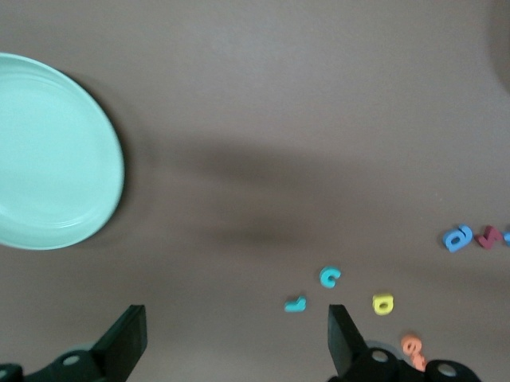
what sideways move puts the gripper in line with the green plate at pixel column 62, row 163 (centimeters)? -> 20.0 to the left
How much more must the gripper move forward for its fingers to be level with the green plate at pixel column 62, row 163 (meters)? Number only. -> 0.173
